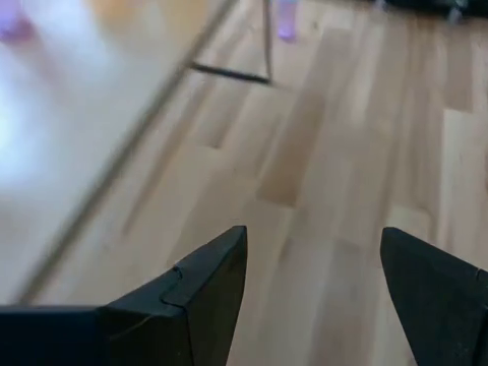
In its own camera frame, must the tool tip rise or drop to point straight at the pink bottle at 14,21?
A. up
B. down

A

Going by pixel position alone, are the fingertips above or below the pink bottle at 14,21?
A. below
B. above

A

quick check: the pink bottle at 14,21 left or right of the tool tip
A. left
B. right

A

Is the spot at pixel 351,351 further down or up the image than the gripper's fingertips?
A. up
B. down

B

